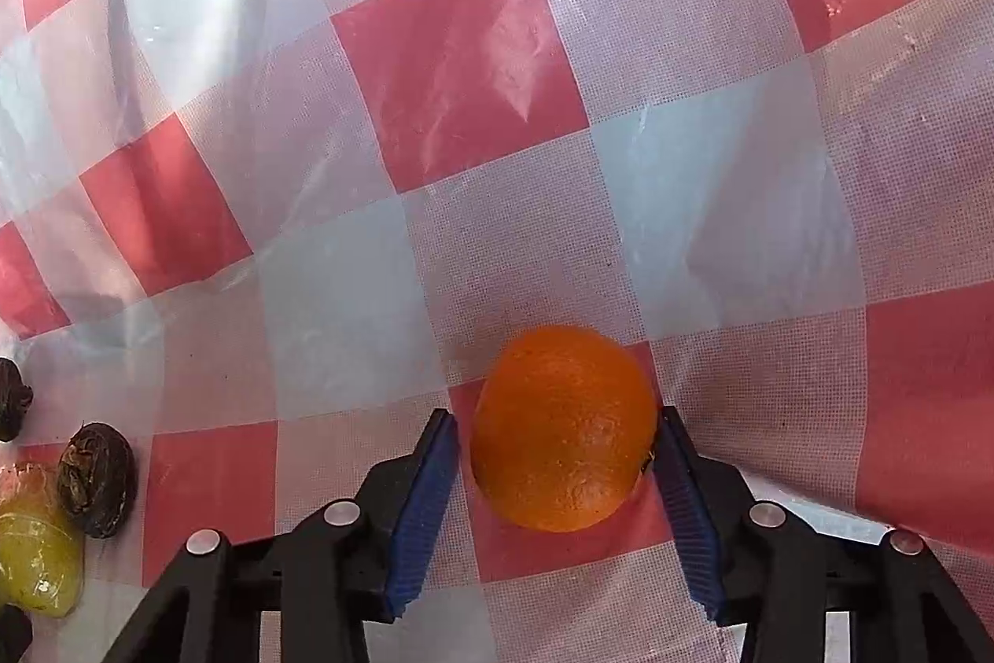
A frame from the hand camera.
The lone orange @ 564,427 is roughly 3.8 centimeters across.
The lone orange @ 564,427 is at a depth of 8.9 centimeters.
